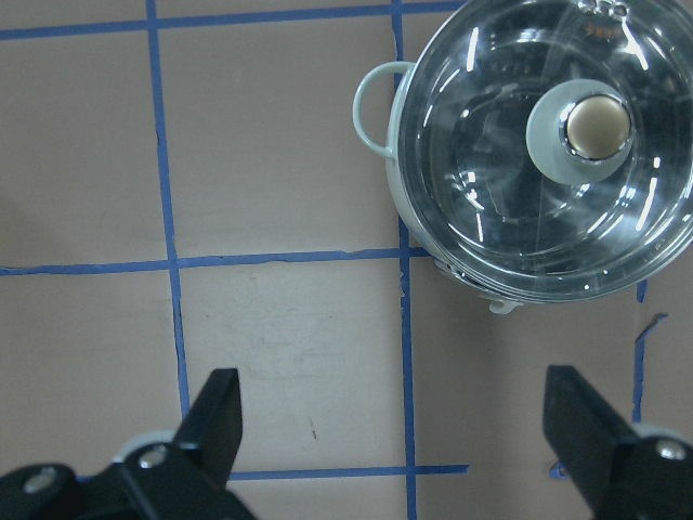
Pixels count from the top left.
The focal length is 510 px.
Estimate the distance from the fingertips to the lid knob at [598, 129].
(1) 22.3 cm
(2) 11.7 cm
(1)
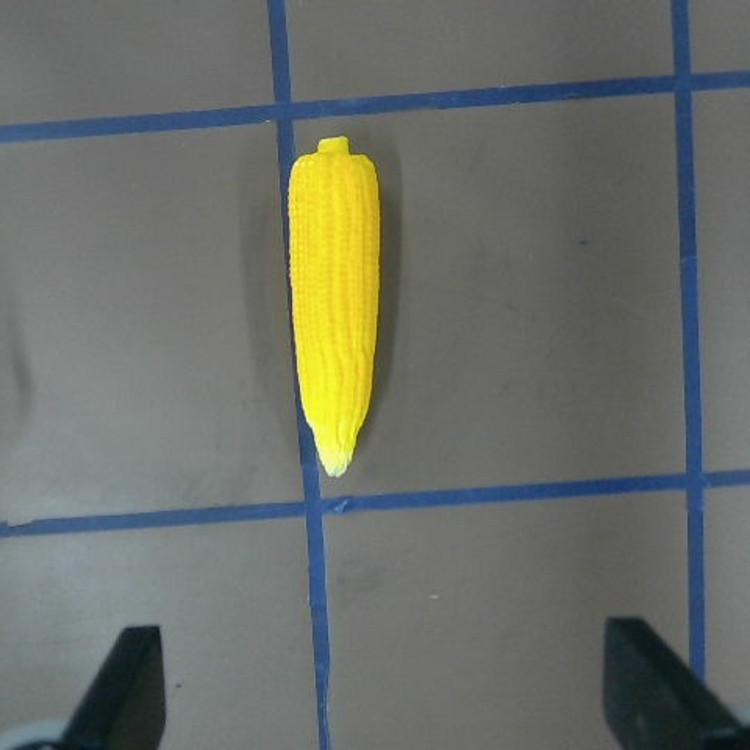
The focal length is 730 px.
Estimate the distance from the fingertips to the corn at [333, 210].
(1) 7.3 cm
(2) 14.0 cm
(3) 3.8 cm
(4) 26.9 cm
(4)
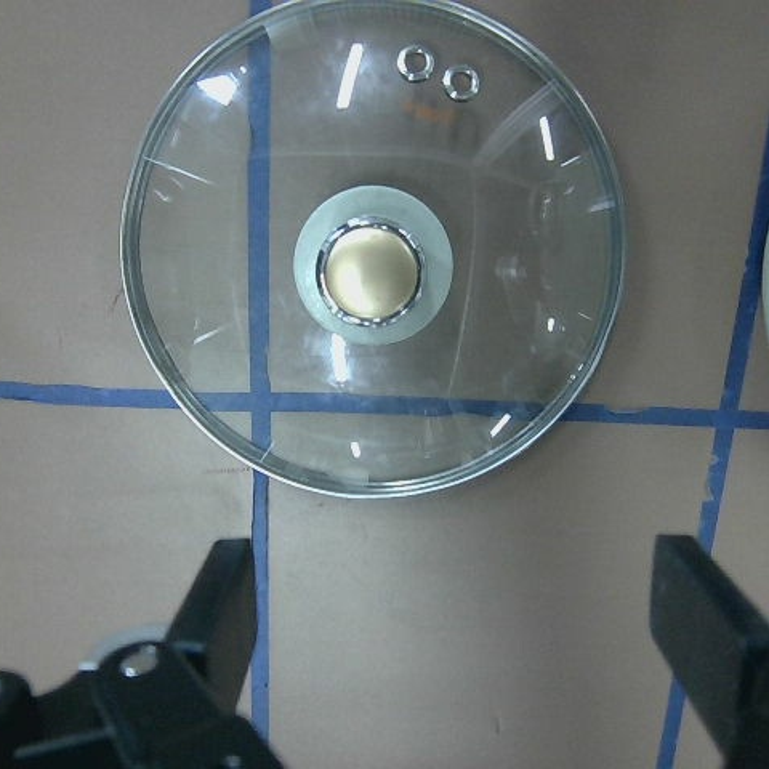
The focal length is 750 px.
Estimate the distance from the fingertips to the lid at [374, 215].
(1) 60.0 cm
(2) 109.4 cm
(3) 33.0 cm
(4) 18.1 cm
(4)
